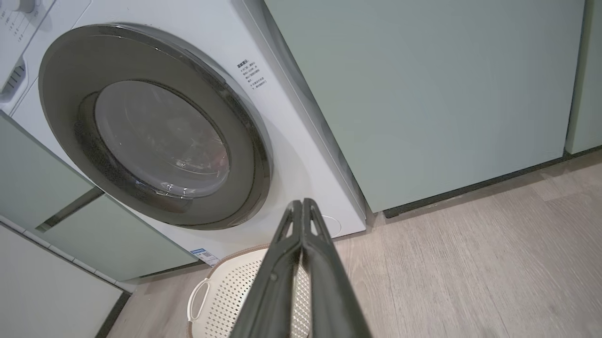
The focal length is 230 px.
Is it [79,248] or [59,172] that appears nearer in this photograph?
[59,172]

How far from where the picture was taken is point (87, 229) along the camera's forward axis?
772 millimetres

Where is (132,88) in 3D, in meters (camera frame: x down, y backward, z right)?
(-0.155, -0.425, -0.315)

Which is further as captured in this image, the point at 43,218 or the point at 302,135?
the point at 43,218

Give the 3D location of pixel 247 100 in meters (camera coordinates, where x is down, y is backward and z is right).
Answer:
(-0.125, -0.413, -0.095)

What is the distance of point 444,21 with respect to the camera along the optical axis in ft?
1.055

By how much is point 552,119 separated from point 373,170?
0.336 meters

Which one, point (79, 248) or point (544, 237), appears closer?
point (544, 237)

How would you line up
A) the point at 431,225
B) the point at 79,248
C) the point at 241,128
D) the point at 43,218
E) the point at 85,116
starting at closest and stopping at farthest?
the point at 241,128
the point at 85,116
the point at 431,225
the point at 43,218
the point at 79,248

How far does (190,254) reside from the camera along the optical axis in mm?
828

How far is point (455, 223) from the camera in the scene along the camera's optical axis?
552 mm

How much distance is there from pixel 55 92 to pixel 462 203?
3.052ft

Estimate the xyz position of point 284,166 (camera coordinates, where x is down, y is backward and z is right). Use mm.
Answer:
(-7, -505, -34)

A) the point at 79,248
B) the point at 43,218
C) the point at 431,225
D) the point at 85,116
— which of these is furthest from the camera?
the point at 79,248

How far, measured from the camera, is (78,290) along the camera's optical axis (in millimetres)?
969

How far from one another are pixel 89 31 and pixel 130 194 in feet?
1.264

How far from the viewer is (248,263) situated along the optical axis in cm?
65.8

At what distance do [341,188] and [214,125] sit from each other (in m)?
0.307

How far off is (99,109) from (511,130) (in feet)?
2.717

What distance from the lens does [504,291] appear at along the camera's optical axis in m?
0.413

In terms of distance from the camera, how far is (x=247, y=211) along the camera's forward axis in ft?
1.820

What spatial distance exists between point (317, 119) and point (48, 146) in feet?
2.149

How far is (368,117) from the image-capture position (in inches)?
16.67
